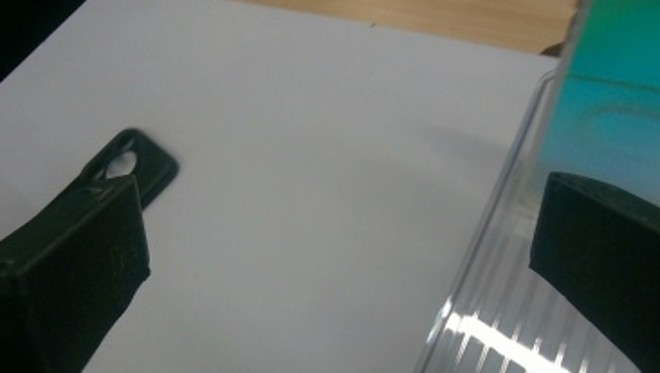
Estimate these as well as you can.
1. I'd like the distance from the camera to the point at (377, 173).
26.2 cm
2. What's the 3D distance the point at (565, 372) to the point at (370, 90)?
21.1 cm
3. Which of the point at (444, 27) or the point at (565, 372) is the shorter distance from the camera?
The point at (565, 372)
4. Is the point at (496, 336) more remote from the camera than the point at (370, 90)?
No
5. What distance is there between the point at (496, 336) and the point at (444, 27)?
25.9 cm
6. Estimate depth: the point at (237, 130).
31.6 cm
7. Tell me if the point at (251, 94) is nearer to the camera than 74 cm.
Yes
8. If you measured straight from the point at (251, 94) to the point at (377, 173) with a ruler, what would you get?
13.9 cm
